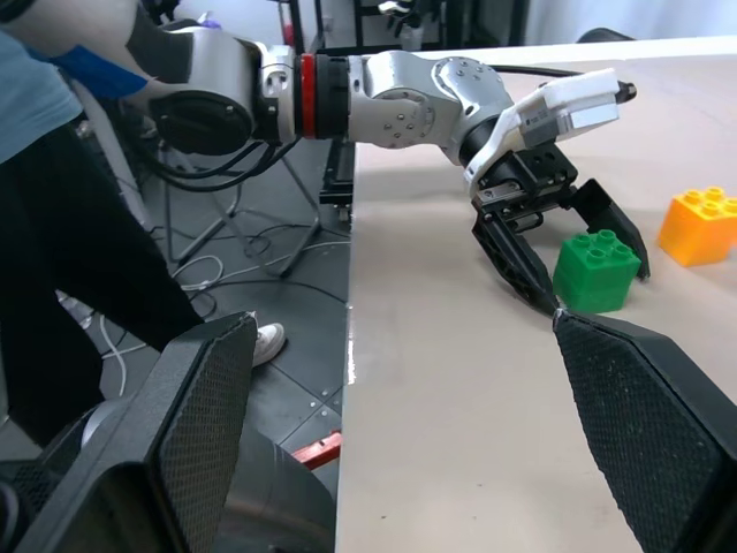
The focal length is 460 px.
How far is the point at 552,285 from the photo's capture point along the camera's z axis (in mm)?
265

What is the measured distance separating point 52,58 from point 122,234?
60.5cm

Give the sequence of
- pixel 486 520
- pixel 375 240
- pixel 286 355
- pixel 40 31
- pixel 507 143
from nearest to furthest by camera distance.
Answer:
1. pixel 486 520
2. pixel 40 31
3. pixel 507 143
4. pixel 375 240
5. pixel 286 355

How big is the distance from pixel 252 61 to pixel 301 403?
0.997m

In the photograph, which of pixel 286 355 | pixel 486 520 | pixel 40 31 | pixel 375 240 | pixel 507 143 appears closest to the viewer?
pixel 486 520

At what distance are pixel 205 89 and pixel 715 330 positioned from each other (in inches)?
12.81

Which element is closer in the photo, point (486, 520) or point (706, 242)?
point (486, 520)

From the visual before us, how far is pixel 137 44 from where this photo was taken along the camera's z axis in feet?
0.833

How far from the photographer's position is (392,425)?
217 mm

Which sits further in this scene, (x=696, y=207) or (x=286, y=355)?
(x=286, y=355)

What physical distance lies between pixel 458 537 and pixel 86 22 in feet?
0.986

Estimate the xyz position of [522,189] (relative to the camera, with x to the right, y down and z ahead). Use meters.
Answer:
(0.099, -0.054, 0.281)

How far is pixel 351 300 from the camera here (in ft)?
0.961

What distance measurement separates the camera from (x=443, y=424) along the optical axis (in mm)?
215

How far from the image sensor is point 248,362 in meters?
0.094

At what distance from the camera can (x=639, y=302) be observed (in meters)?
0.269

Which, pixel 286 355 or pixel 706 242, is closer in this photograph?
pixel 706 242

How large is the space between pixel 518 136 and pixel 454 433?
0.179 m

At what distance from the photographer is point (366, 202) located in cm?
39.0

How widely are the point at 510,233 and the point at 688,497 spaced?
0.738ft

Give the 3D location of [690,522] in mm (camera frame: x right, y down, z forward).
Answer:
(44, 33, 61)

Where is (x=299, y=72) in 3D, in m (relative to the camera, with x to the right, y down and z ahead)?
(-0.043, -0.140, 0.309)

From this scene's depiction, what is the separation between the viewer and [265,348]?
49.78 inches
